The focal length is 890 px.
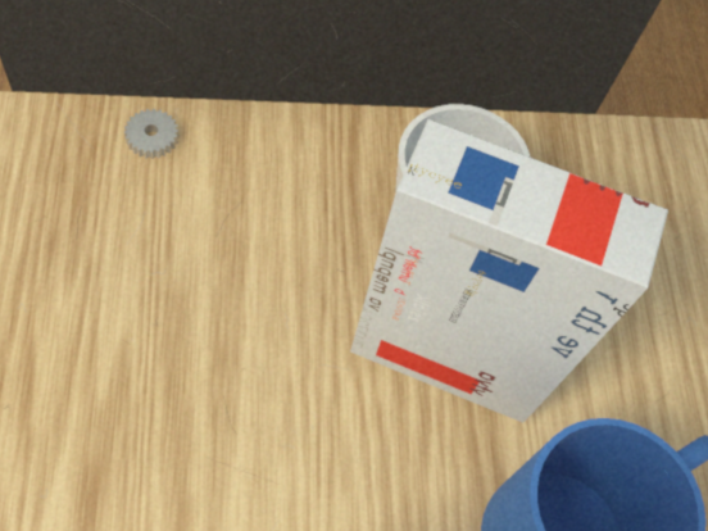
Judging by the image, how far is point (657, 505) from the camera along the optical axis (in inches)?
15.94

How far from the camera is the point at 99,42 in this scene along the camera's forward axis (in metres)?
0.83

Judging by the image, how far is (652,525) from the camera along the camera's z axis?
41.1 cm

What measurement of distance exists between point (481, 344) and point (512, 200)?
97 millimetres

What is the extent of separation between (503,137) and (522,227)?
133 millimetres

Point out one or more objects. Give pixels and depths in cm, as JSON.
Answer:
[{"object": "gear", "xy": [155, 141], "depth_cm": 51.6}, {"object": "box", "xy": [500, 271], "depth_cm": 35.4}, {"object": "mug", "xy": [597, 520], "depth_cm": 44.6}]

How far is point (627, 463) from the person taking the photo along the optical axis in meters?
0.41

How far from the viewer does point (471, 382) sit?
451 mm

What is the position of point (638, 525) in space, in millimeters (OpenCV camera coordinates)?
(134, 123, 425)

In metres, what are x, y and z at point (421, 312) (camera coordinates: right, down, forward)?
(0.031, 0.021, 0.408)

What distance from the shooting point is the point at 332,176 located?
1.729 ft

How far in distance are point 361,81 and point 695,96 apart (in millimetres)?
909

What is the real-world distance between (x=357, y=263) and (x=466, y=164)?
0.17m

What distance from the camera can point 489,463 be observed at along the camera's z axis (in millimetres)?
457

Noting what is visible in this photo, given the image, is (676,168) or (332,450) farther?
(676,168)

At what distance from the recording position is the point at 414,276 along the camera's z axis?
38.3 cm
